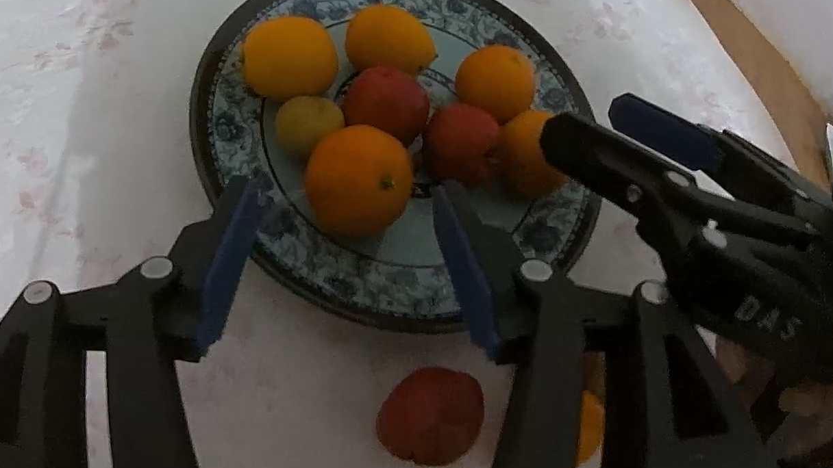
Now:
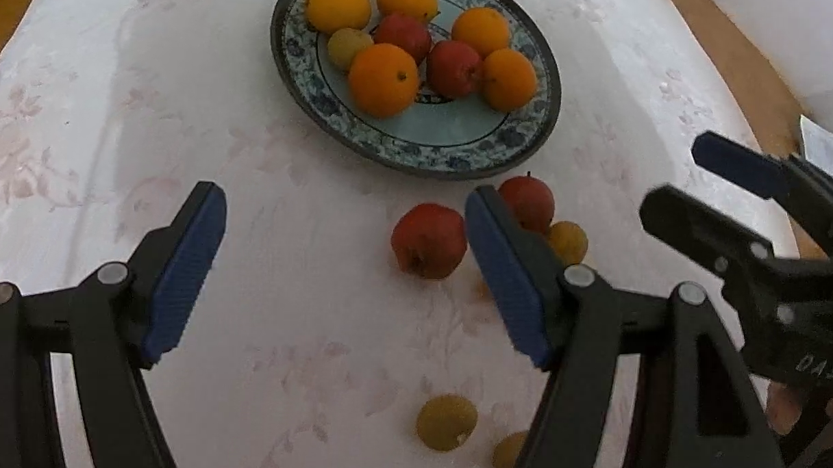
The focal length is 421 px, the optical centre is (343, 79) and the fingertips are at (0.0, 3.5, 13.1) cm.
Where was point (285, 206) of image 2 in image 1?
[224, 370]
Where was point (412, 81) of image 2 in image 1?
[401, 186]
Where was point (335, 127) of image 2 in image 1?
[287, 261]
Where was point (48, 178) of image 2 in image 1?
out of view
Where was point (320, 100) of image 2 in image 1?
[267, 212]
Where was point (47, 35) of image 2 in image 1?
out of view
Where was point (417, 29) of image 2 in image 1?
[407, 91]
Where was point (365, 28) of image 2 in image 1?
[330, 90]
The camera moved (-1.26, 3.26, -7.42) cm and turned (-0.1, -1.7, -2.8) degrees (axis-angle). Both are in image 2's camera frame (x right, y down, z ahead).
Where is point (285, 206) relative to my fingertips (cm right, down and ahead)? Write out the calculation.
Match in image 1: (224, 370)
Lens distortion: too large to triangulate
Estimated depth ≈ 18.0 cm
Right of the camera ≈ -2.6 cm
Down from the camera ≈ 5.6 cm
Offset = (right, down, depth) - fingertips = (-2.6, 5.6, 18.0) - (0.0, 3.5, 13.1) = (-2.6, 2.1, 4.9) cm
Between the fingers? no
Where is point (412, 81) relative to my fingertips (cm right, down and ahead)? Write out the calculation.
Match in image 1: (401, 186)
Lens distortion: small
With the camera's turn undone = (401, 186) rotated by (0.1, 1.7, 2.8) degrees = (408, 189)
Shift in y = 189 - 81 = 108 px
Pixels from centre = 189 - 79 = 110 px
Depth = (focal length × move down - pixels from centre × move ahead) / shift = (421 × 3.26 - 110 × (-7.42)) / 108 = (1372.46 - (-816.2)) / 108 = 2188.66 / 108 = 20.3 cm
Right of the camera = (x - centre x) × depth / focal length = (412 - 343) × 20.3 / 421 = 3.3 cm
Down from the camera = (y - centre y) × depth / focal length = (81 - 79) × 20.3 / 421 = 0.1 cm
Offset = (right, down, depth) - fingertips = (3.3, 0.1, 20.3) - (0.0, 3.5, 13.1) = (3.3, -3.4, 7.2) cm
Between the fingers? no
